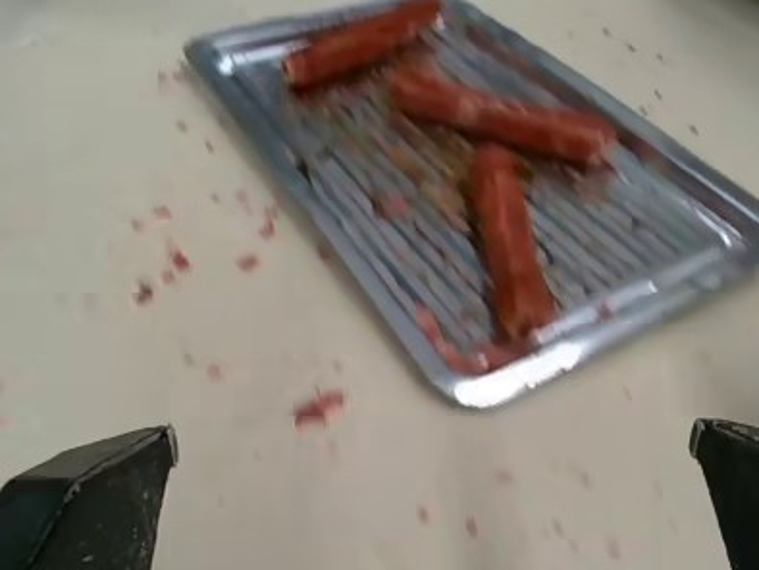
[INFO] the reddish-brown sausage near 524,307 span across: 1.6 cm
[INFO] the reddish-brown sausage near 524,307 depth (from camera): 23.5 cm
[INFO] the shiny ridged metal tray depth estimate: 27.2 cm
